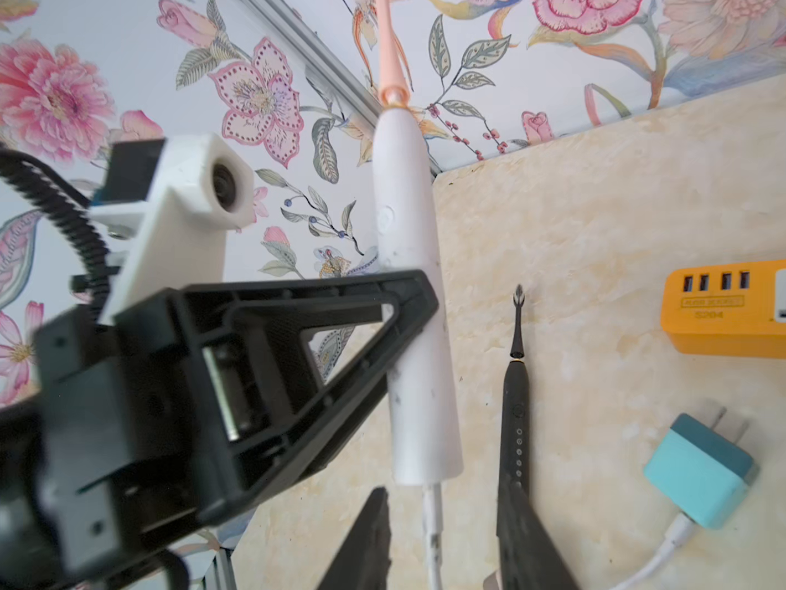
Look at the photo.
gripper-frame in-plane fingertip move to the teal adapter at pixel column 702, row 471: Right 14 cm, down 8 cm
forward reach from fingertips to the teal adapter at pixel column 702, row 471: 8 cm
